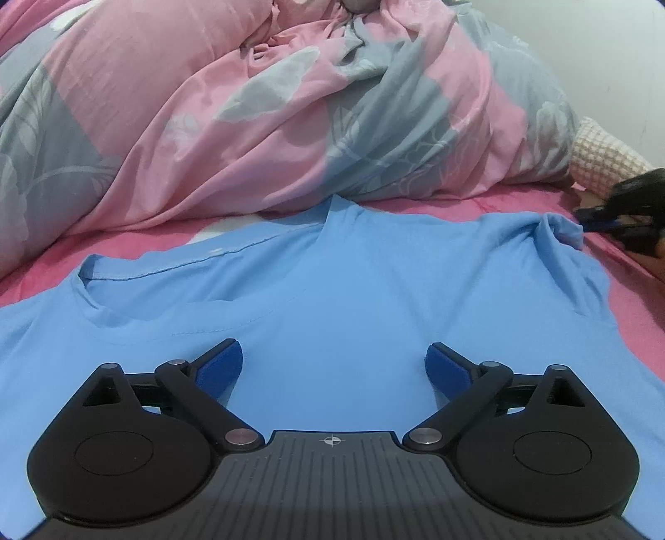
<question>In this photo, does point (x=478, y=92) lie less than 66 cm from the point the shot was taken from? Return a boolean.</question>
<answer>true</answer>
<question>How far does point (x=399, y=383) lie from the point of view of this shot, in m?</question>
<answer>0.140 m</answer>
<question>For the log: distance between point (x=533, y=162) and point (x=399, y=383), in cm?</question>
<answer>40.4 cm</answer>
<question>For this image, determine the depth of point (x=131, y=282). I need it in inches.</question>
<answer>7.1 in</answer>
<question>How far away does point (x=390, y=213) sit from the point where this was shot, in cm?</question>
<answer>26.8 cm</answer>
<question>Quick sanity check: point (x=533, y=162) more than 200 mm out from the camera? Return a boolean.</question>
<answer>true</answer>
